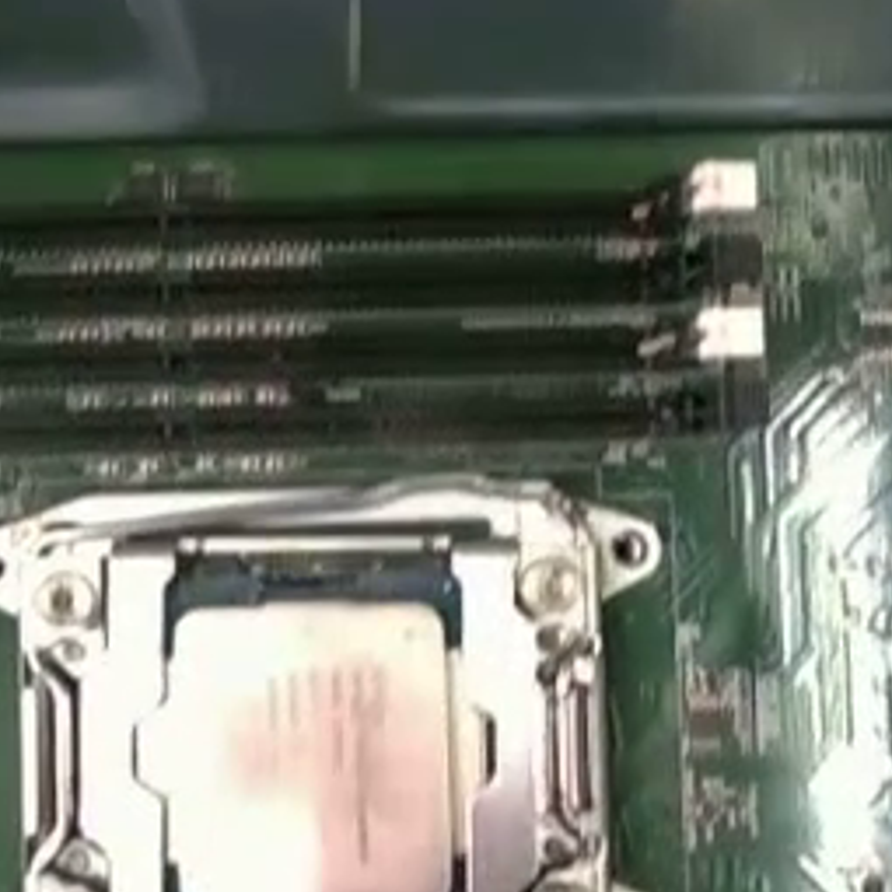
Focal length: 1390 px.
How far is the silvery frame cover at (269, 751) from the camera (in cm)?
19.8
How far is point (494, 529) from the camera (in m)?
0.201
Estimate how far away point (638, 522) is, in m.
0.204
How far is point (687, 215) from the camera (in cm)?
19.5
